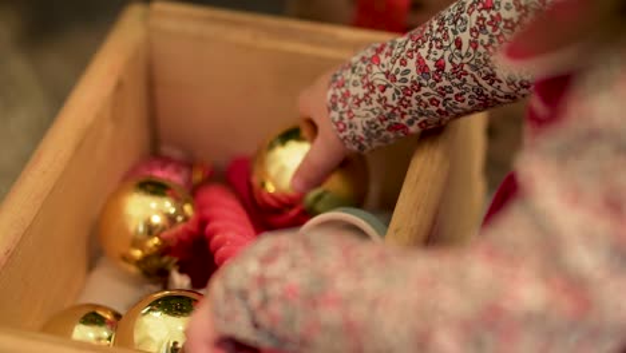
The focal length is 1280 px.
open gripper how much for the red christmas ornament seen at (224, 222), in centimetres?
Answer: Approx. 2.5 centimetres.
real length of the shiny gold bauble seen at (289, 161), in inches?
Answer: Approx. 2.6 inches.
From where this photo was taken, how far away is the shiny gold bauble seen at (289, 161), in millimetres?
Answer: Approx. 718 millimetres.
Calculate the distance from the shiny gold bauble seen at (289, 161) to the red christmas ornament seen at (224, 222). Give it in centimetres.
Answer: Approx. 5.1 centimetres.
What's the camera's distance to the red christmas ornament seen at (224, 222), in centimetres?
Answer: Approx. 71.9 centimetres.
